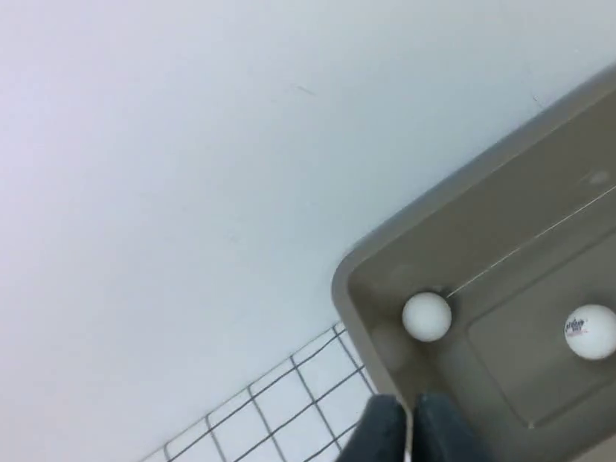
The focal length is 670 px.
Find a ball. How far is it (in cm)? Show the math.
Pixel: (593, 324)
Opposite edges: (573, 311), (614, 352)
Size in pixels = √((614 - 573)² + (352 - 311)²) = 58 px
Physical size ≈ 3.9 cm
Depth = focal length × physical size / size in pixels = 670 × 3.9 / 58 = 45.1 cm
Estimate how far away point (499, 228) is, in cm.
52.2
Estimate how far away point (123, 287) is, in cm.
44.2
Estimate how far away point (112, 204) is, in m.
0.386
